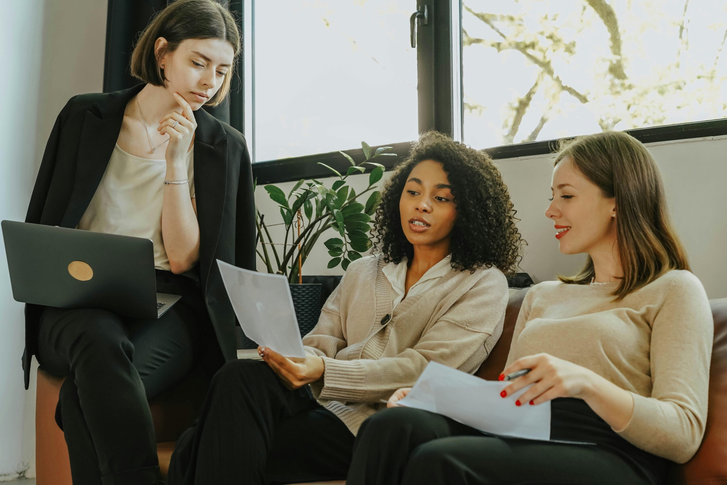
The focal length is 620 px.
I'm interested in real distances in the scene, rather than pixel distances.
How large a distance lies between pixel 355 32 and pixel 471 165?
121 centimetres

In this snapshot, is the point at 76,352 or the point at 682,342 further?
the point at 76,352

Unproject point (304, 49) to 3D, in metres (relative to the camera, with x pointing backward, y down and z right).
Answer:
(-2.71, -0.85, -0.26)

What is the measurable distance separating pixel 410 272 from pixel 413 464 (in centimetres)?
73

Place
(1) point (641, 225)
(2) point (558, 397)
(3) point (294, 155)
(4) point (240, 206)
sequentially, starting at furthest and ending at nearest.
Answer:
(3) point (294, 155) > (4) point (240, 206) > (1) point (641, 225) > (2) point (558, 397)

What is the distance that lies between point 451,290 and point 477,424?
493mm

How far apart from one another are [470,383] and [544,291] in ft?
1.72

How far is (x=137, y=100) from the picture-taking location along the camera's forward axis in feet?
5.84

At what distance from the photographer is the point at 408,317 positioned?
1.42m

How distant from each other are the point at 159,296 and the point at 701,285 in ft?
3.85

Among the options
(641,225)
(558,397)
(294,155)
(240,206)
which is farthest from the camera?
(294,155)

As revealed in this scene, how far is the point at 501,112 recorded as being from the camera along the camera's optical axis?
2039 millimetres

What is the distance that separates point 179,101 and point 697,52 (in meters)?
1.40

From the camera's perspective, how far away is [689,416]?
94 centimetres

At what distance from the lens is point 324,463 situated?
1.22 meters

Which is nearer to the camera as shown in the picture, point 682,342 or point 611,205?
point 682,342

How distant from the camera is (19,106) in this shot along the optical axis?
2.59 metres

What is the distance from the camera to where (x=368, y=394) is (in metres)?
1.24

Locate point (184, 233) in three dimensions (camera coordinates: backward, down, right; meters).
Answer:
(-1.55, -0.02, -0.45)

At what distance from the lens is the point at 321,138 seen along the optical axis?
2.58m

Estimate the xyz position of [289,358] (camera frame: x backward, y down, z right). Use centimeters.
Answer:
(-122, 23, -15)

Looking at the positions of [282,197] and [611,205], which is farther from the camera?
[282,197]

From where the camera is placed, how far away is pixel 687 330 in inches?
40.3
